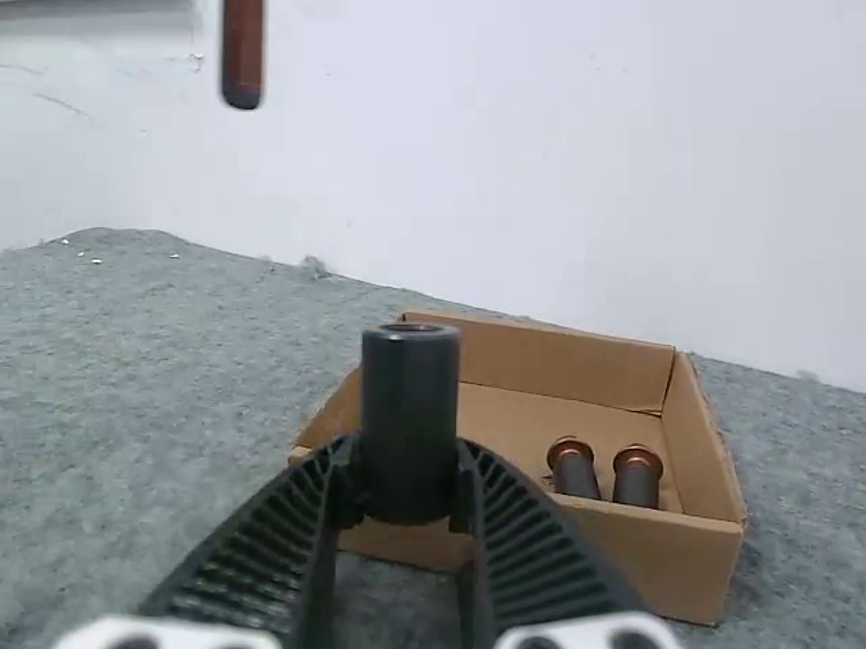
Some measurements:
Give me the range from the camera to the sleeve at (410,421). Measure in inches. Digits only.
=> 4.4
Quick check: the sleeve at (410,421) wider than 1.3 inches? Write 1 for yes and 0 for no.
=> 0
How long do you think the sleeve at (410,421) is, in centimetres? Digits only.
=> 3.8
